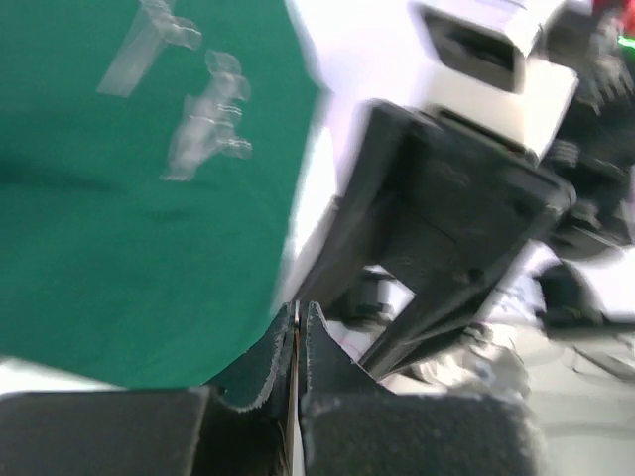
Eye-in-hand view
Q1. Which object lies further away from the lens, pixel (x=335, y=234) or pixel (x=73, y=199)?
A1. pixel (x=73, y=199)

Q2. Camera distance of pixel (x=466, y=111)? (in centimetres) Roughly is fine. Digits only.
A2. 17

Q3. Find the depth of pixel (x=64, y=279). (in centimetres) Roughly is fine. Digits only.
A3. 25

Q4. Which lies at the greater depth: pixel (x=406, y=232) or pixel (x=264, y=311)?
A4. pixel (x=264, y=311)

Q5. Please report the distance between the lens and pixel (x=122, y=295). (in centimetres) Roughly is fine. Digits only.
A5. 29

